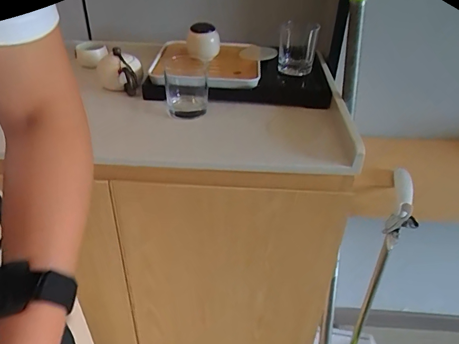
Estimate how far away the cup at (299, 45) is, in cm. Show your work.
Endpoints: (298, 22), (298, 76)
True span ≈ 10.4 cm
Apparent span = 76 - 22 = 54 px
Focal length ≈ 390 px
Distance = focal length * true span / apparent span = 390 * 10.4 / 54 = 75.1 cm
